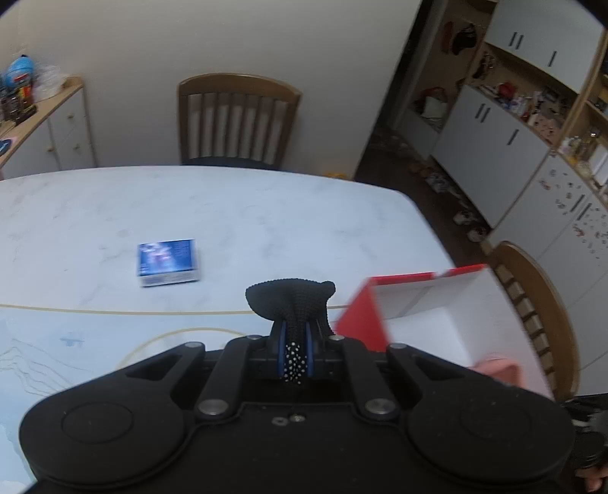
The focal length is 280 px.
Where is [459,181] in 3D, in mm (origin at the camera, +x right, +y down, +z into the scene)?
(1361, -661, 2063)

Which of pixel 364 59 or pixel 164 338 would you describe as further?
pixel 364 59

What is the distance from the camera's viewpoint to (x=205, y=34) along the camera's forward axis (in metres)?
0.73

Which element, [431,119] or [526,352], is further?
[431,119]

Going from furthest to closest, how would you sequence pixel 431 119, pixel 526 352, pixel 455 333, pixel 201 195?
pixel 431 119 → pixel 201 195 → pixel 455 333 → pixel 526 352

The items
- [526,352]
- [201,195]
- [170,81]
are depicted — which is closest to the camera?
[526,352]

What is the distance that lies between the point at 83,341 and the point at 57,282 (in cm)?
10.7

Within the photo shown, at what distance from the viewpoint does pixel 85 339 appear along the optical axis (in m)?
0.26

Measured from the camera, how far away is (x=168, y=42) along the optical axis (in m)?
0.71

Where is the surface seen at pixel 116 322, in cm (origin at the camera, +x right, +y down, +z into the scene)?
(-22.0, 7.6, 28.6)

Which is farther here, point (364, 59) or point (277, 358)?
point (364, 59)

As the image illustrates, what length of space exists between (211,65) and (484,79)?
7.493 feet

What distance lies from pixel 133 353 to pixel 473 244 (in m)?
2.28

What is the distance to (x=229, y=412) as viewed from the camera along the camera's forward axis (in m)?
0.06

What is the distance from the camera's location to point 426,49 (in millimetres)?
2033

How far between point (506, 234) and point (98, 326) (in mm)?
2247

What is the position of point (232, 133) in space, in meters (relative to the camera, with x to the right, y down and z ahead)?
(-0.266, -0.507, 1.038)

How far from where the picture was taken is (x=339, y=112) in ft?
3.67

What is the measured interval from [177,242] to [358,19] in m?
1.07

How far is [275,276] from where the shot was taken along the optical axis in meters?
0.38

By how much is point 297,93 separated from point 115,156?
2.739ft

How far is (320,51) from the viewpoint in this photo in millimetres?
878

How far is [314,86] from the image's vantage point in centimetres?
100.1
